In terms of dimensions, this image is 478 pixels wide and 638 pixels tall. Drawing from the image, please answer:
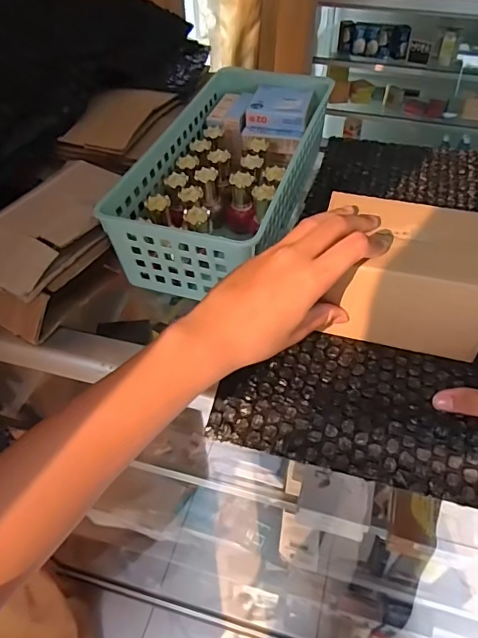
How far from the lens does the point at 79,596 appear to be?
116.8 centimetres

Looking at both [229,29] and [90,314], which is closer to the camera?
[90,314]

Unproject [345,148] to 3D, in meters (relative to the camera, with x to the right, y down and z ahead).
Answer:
(0.128, -0.206, 0.564)

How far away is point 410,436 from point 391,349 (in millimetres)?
75

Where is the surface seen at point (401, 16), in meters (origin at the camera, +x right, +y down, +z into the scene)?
(0.548, -1.016, 1.538)

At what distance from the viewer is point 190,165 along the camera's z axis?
1.494 ft

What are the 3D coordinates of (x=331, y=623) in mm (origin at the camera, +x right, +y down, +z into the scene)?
(185, 603, 991)

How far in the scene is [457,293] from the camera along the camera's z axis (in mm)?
324

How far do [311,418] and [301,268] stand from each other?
0.114m

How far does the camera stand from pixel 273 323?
0.998 feet

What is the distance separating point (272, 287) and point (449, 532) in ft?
4.040

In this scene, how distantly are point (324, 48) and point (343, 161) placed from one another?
1.569 m

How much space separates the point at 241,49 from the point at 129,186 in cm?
86.4

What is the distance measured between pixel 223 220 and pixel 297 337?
18.7 cm

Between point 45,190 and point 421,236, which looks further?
point 45,190

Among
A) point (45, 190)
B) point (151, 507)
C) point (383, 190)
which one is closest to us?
point (45, 190)

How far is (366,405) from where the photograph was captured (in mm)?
349

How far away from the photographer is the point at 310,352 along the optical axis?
0.381 metres

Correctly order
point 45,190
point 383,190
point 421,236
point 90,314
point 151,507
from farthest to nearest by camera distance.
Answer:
1. point 151,507
2. point 90,314
3. point 383,190
4. point 45,190
5. point 421,236

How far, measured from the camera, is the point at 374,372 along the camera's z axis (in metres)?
0.367

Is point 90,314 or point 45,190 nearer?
point 45,190

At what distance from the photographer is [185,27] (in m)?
0.587

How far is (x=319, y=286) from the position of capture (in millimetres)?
302
